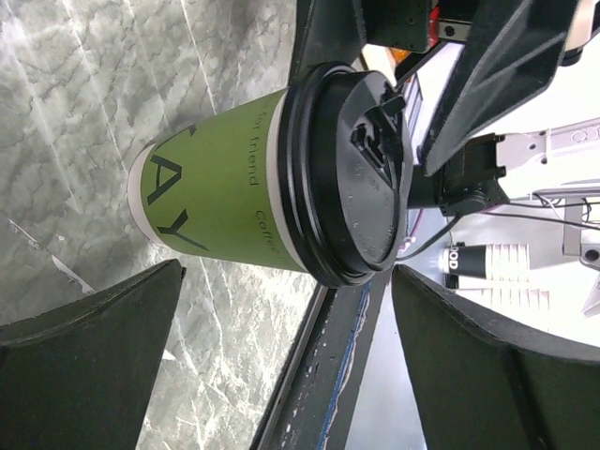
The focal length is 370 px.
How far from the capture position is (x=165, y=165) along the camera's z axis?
164 mm

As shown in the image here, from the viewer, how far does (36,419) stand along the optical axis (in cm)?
7.0

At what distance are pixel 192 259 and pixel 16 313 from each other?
0.091m

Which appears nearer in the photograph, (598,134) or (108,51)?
(108,51)

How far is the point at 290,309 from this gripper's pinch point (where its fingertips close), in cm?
16.6

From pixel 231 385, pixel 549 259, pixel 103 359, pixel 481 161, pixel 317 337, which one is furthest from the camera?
pixel 549 259

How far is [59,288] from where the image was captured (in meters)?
0.154

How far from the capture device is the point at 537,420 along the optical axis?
60mm

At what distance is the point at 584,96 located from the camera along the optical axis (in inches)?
28.58

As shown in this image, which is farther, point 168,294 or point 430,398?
point 168,294

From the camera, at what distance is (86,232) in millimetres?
165

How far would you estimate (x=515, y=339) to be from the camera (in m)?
0.074

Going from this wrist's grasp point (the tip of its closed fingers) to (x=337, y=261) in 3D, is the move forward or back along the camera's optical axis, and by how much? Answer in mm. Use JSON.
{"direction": "back", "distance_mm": 22}

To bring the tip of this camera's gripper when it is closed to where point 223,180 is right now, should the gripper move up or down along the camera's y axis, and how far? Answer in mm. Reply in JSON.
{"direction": "up", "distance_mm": 35}

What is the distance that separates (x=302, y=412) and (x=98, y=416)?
257 millimetres

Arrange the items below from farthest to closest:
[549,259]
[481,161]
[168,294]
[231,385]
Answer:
[549,259]
[481,161]
[231,385]
[168,294]

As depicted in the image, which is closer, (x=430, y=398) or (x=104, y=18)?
(x=430, y=398)

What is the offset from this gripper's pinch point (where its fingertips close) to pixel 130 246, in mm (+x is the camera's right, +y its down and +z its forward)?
(-78, -8, 34)

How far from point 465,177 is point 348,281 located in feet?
1.190

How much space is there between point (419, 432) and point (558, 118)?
68.6cm

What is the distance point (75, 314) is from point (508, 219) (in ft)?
3.356

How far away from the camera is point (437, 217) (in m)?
0.774

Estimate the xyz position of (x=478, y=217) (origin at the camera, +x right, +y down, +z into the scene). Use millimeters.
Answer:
(477, -27, 969)

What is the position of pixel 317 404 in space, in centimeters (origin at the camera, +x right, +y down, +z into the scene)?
(1.7, 16.3, 33.6)

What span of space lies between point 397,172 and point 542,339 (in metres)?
0.093

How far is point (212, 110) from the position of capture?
23.4 centimetres

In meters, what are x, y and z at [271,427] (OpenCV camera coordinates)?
(-0.021, 0.154, 0.280)
